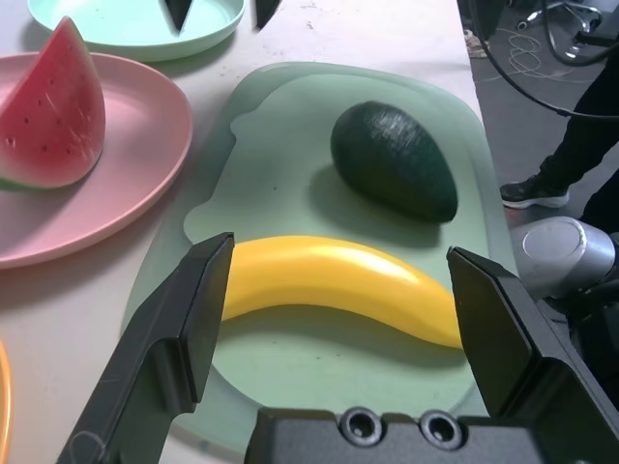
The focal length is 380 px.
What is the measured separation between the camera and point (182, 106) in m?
0.252

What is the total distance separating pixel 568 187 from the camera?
4.213ft

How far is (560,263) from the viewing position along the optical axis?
0.367 metres

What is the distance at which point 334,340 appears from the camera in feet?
0.603

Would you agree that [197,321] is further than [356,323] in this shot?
No

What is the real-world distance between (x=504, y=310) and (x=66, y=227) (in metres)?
0.222

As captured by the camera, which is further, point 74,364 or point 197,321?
point 74,364

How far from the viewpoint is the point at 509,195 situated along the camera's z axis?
130.6 cm

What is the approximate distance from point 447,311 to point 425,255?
5.1 cm

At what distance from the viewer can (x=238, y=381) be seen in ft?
0.561

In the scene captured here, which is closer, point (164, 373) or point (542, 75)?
point (164, 373)

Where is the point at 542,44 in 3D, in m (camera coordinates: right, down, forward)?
(1.225, -0.996, 1.988)

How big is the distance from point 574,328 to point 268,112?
352 mm

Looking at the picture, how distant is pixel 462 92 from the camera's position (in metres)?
0.328

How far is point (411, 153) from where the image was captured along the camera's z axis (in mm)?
206

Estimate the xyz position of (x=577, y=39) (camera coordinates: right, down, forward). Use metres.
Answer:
(1.379, -1.002, 1.942)

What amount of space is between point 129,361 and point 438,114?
0.960 ft

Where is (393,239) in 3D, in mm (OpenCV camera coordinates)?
(49, 3, 224)

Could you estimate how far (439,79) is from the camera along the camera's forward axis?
1.103 feet

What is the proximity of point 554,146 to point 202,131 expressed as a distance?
161.3 cm

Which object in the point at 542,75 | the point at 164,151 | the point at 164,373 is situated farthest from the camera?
the point at 542,75

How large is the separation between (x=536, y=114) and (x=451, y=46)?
4.974 ft

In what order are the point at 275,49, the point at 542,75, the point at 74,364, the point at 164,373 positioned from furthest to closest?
the point at 542,75 > the point at 275,49 > the point at 74,364 > the point at 164,373
